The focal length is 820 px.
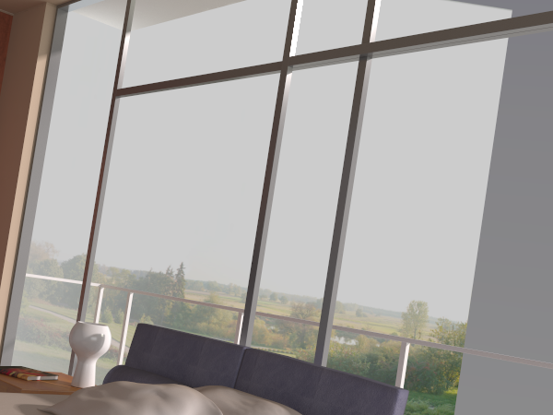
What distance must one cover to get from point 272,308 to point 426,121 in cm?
691

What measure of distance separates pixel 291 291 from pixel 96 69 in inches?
331

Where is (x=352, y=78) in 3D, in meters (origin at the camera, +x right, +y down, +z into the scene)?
(2.15, -3.65, 23.83)

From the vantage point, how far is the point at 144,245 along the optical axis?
22922mm

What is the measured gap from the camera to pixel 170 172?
76.0 feet

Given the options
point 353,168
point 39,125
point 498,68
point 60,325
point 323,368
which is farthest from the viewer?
point 498,68

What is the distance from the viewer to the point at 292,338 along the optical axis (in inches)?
904

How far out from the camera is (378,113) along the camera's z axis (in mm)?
23789

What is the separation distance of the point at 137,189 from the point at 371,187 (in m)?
6.65

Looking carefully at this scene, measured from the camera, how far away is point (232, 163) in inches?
919

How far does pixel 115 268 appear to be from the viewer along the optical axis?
2280 cm

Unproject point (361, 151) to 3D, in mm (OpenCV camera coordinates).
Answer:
(2411, -1570, 23638)

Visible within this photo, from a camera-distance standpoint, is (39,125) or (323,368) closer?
(323,368)

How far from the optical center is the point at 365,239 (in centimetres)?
2339

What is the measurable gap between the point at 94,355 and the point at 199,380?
82 cm

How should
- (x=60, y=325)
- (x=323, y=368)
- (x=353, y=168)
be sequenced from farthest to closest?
(x=60, y=325) > (x=353, y=168) > (x=323, y=368)

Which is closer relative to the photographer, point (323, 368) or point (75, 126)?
point (323, 368)

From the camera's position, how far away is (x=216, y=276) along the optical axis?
75.4 feet

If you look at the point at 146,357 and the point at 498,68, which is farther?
the point at 498,68

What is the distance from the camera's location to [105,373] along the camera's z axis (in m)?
22.5

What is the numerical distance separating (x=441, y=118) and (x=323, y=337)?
20827 mm

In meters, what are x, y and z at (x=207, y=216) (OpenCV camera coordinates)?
(-1.95, 0.25, 23.14)

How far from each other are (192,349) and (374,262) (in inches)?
783
